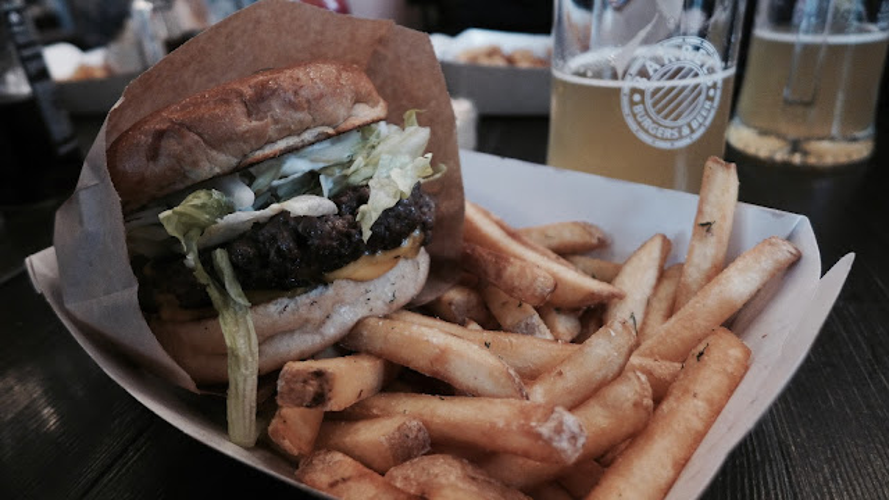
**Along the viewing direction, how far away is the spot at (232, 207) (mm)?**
297 mm.

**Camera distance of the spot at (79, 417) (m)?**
The camera is 0.32 m from the spot at (79, 417).

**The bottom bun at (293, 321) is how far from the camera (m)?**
Somewhere near 0.30 m.

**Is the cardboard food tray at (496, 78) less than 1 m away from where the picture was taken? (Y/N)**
Y

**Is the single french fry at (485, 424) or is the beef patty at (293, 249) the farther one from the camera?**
The more distant is the beef patty.

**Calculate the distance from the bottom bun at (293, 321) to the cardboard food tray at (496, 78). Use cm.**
39 cm

